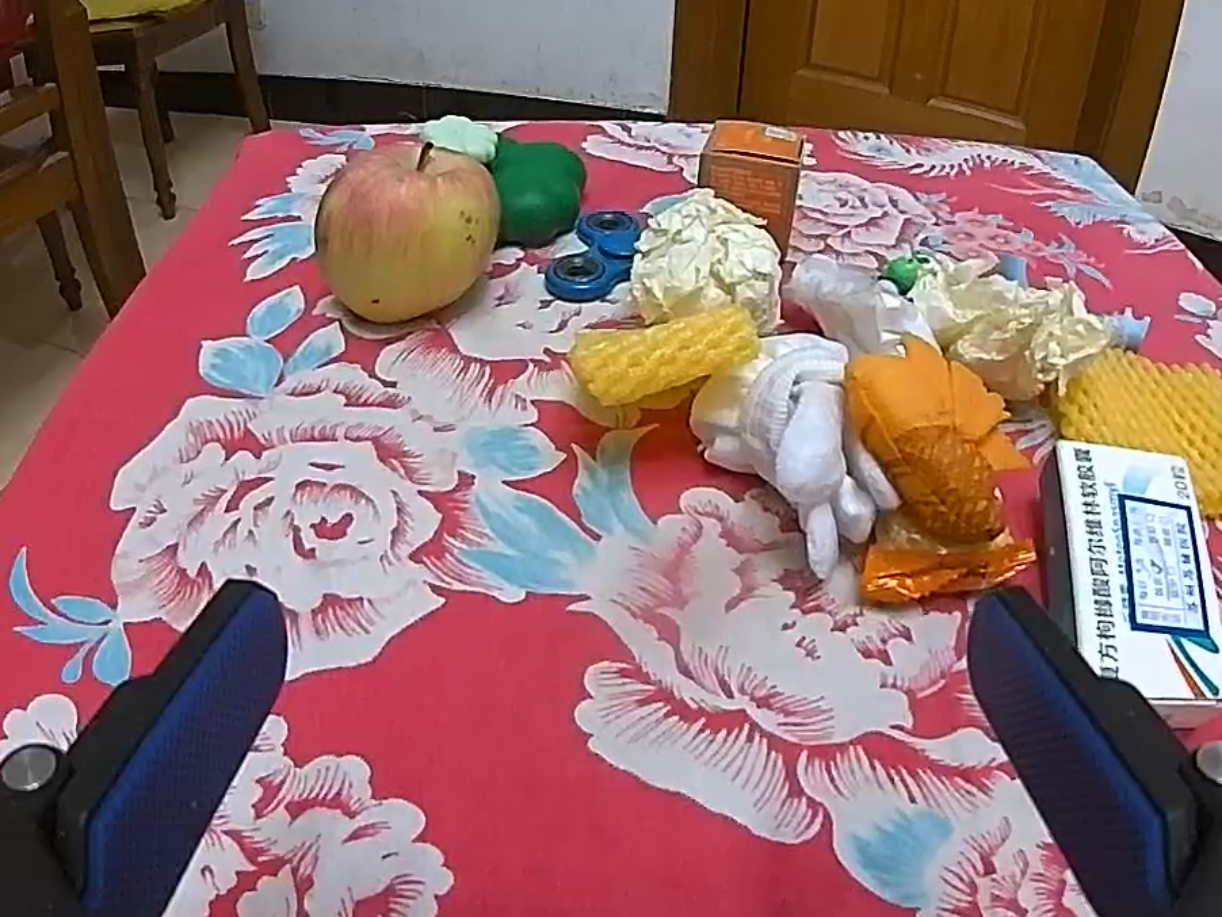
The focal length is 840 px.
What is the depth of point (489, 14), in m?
1.68
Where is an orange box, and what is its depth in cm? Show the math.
Location: (751, 161)
Edges: (698, 173), (796, 191)
Apparent size = sqrt((796 - 698)**2 + (191 - 173)**2) = 100 px
True size ~ 4.4 cm
Distance from the camera = focal length * true size / apparent size = 840 * 4.4 / 100 = 37.0 cm
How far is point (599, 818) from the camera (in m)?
0.17
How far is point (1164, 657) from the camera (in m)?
0.18
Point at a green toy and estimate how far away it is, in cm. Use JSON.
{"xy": [541, 179], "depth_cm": 38.2}
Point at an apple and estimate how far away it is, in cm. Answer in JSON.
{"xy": [405, 229], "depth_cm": 29.1}
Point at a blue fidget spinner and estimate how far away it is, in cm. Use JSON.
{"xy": [577, 278], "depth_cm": 34.1}
